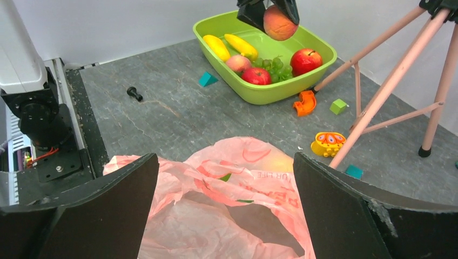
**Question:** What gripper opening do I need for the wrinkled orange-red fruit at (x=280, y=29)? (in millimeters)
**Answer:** About 44 mm.

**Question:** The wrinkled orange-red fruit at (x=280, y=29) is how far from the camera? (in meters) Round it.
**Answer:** Its depth is about 0.43 m.

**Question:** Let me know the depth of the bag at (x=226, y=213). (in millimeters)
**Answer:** Approximately 359 mm.

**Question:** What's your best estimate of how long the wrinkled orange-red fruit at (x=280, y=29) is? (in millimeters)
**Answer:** That's around 65 mm.

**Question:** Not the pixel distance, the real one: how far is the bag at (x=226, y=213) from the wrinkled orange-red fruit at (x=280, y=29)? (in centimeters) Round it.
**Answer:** Close to 34 cm.

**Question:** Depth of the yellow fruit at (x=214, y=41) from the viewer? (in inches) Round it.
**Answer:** Somewhere near 25 in.

